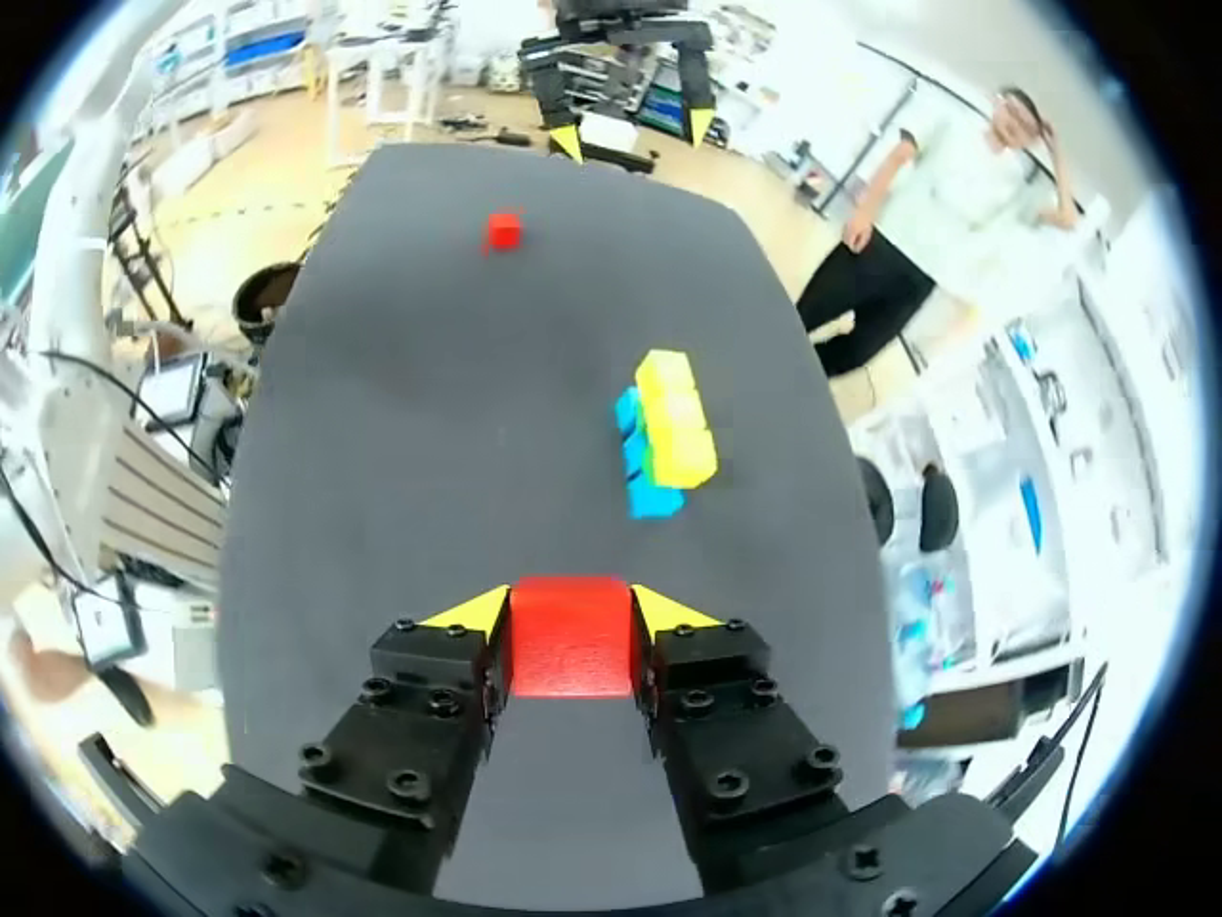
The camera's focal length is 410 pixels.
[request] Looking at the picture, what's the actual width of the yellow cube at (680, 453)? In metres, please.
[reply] I'd estimate 0.044 m.
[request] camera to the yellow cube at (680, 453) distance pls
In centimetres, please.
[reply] 25.3 cm.
